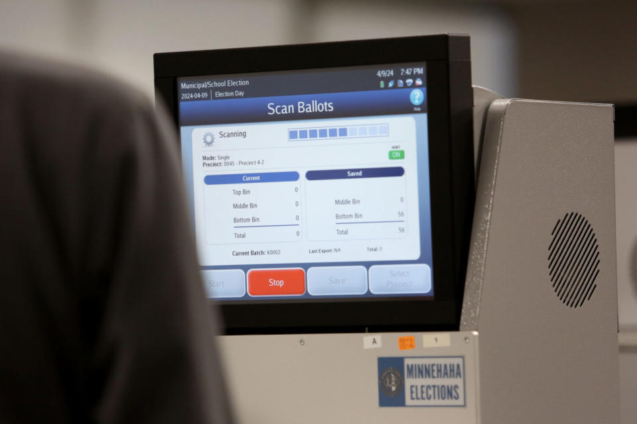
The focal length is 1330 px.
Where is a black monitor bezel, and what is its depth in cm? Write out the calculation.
Position in the image: (440, 170)
Edge pixels: (332, 43), (411, 329)
Span in pixels = √((411 − 332)² + (329 − 43)²) = 297 px
Physical span ≈ 29.5 cm
Distance from the camera = focal length × physical span ÷ span in pixels = 1330 × 29.5 ÷ 297 = 132.1 cm
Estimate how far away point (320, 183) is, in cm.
133.0
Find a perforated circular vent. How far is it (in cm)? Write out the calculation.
Position in the image: (573, 260)
Edge pixels: (572, 212), (574, 307)
Span in pixels = √((574 − 572)² + (307 − 212)²) = 95 px
Physical span ≈ 10.0 cm
Distance from the camera = focal length × physical span ÷ span in pixels = 1330 × 10.0 ÷ 95 = 140.0 cm
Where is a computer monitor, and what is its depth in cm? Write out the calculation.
Position in the image: (327, 181)
Edge pixels: (157, 53), (460, 311)
Span in pixels = √((460 − 157)² + (311 − 53)²) = 398 px
Physical span ≈ 39.8 cm
Distance from the camera = focal length × physical span ÷ span in pixels = 1330 × 39.8 ÷ 398 = 133.0 cm
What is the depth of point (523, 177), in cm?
132.7
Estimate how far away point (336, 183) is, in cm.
132.6
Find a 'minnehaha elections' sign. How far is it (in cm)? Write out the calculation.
Position in the image: (421, 381)
Edge pixels: (378, 381), (464, 381)
Span in pixels = 464 − 378 = 86 px
Physical span ≈ 8.3 cm
Distance from the camera = focal length × physical span ÷ span in pixels = 1330 × 8.3 ÷ 86 = 128.4 cm
